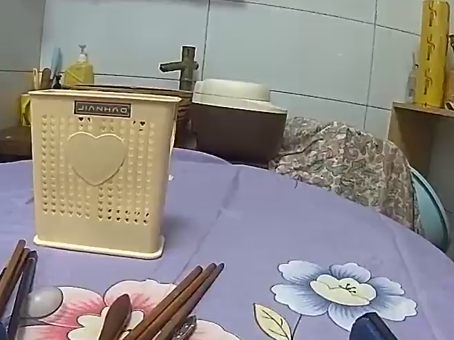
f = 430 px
Can I get the width of the cream perforated utensil holder seen at <101, 146>?
13.1 cm
Please report the distance between the lens and the cream perforated utensil holder seen at <101, 146>.
38.7 cm
